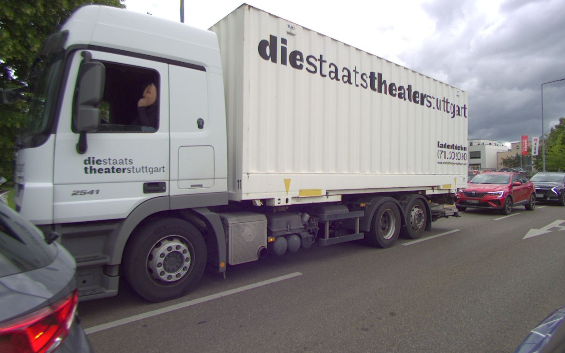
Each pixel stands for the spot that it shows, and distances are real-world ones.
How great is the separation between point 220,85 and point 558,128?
56.3 m

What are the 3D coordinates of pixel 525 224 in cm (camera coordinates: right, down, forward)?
(699, 132, 967)

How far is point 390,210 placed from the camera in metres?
6.92

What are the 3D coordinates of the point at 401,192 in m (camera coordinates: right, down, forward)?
(3.03, 0.38, 8.55)

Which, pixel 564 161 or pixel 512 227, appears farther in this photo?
pixel 564 161

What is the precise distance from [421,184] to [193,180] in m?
5.58

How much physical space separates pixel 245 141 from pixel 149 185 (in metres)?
1.39

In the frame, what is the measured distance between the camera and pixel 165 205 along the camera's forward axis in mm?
3742

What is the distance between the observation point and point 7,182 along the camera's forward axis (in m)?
1.59

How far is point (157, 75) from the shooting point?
12.4 ft

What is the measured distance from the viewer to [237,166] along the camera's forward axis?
14.9 feet

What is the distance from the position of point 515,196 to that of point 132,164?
1373 cm

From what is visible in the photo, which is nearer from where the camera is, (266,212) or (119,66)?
(119,66)

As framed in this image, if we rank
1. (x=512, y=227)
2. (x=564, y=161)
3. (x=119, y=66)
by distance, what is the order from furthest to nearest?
(x=564, y=161) → (x=512, y=227) → (x=119, y=66)

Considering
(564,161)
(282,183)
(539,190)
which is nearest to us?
(282,183)

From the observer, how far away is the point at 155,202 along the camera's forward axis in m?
3.66

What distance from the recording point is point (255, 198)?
461 centimetres

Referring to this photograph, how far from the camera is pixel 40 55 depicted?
141 inches

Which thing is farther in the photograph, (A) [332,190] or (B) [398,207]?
(B) [398,207]

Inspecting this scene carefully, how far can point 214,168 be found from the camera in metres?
4.18

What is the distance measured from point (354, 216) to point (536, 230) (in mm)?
5801

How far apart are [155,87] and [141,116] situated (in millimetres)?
375

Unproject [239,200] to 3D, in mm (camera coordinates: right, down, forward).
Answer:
(-594, 313, 4543)
